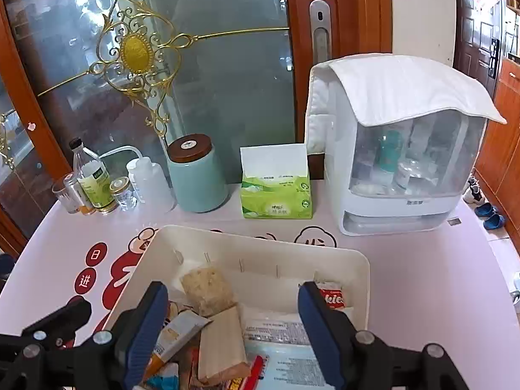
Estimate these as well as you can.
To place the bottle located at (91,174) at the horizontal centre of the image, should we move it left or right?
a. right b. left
a. right
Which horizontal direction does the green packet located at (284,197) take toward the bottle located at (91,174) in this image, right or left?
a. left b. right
a. left
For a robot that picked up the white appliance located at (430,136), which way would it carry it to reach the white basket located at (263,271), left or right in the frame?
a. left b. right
a. left
